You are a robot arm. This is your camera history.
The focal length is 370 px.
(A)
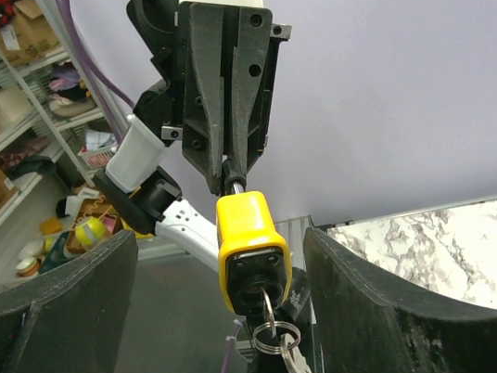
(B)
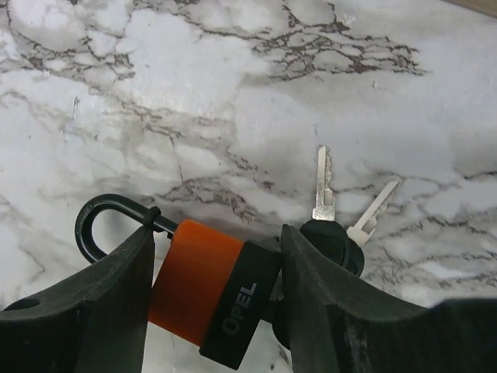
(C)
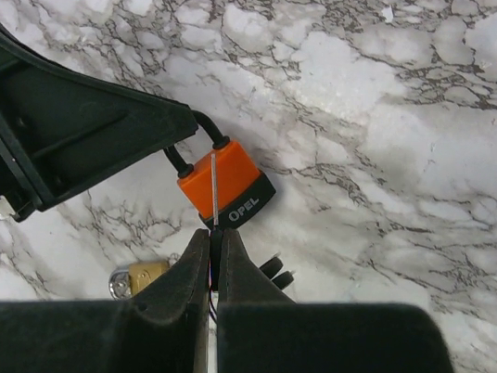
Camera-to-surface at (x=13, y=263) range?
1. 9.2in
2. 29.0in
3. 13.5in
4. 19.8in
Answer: 3. 13.5in
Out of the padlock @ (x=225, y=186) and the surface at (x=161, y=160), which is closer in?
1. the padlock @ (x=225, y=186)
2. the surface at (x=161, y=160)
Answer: 1. the padlock @ (x=225, y=186)
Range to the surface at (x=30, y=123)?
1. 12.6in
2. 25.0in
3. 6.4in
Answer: 3. 6.4in
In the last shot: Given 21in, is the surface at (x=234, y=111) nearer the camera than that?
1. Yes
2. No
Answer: 1. Yes
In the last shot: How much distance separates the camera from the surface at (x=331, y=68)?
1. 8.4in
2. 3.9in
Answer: 1. 8.4in
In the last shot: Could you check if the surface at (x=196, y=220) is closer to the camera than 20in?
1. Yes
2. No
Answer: 1. Yes
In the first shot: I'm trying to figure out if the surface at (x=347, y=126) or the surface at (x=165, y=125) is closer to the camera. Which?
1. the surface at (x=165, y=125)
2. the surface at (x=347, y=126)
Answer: 1. the surface at (x=165, y=125)
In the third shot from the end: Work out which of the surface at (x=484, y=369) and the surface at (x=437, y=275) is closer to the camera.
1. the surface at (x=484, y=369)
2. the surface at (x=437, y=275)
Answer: 1. the surface at (x=484, y=369)
